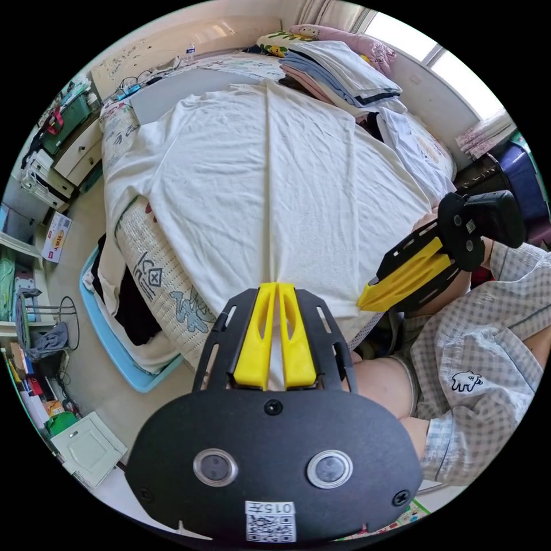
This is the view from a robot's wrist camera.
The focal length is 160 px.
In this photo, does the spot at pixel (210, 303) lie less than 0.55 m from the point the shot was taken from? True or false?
true
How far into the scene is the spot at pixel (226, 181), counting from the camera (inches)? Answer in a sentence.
From where the picture was taken, the spot at pixel (226, 181) is about 11.4 in away.
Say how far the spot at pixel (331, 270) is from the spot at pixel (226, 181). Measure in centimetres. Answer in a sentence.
Measured in 3D, the distance from the spot at pixel (331, 270) to the spot at pixel (226, 181) is 27.7 cm.
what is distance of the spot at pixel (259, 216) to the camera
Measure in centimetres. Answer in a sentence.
Along the camera's viewing axis, the spot at pixel (259, 216) is 28.5 cm out.
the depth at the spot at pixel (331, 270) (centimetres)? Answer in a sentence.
The spot at pixel (331, 270) has a depth from the camera of 28.4 cm.
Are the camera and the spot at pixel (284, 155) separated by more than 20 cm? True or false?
true
